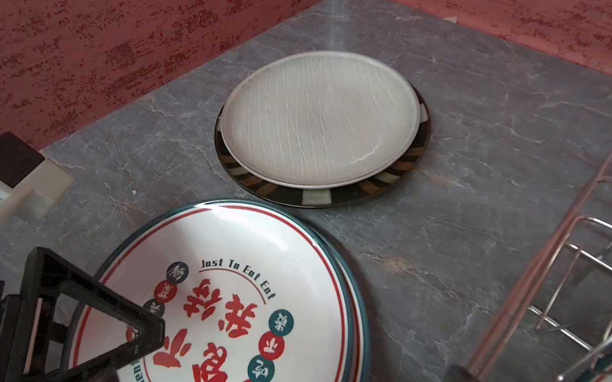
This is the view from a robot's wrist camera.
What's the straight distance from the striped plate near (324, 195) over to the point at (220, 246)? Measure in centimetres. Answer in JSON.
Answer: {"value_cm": 10}
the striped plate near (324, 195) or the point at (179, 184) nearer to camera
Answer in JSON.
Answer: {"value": "striped plate near (324, 195)"}
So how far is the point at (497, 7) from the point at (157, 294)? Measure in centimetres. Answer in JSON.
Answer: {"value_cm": 55}
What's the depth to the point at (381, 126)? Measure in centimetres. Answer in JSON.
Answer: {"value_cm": 35}
